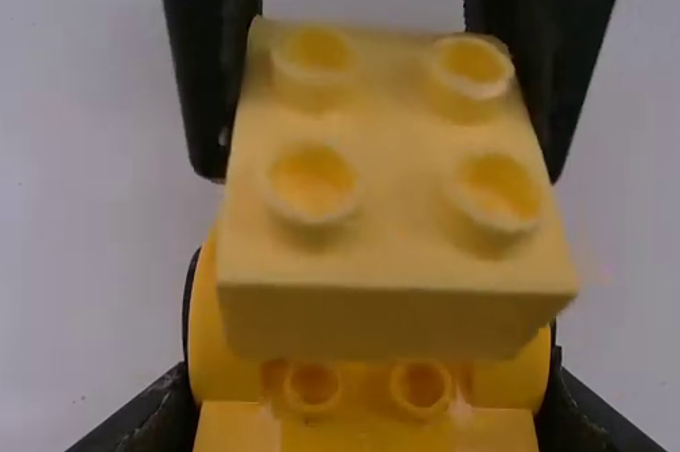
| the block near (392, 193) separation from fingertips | 2 inches |
